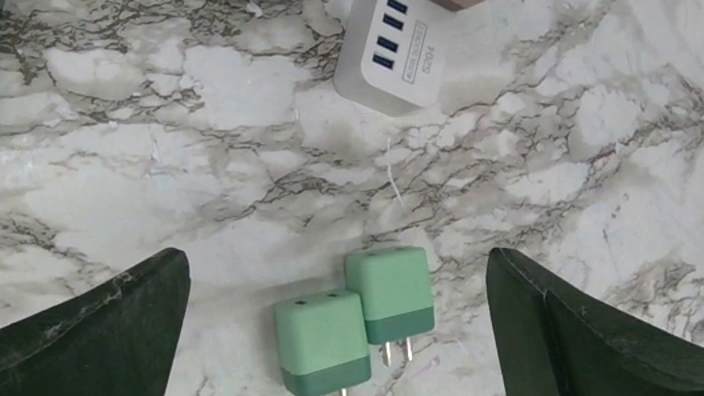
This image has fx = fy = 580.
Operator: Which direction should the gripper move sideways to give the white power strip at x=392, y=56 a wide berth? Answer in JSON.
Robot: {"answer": "left"}
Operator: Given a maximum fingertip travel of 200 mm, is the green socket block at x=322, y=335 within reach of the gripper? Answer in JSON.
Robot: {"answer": true}
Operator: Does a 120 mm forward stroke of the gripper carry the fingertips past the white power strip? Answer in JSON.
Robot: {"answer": false}
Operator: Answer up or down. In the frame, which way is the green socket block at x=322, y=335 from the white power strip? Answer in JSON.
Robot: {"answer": "down"}
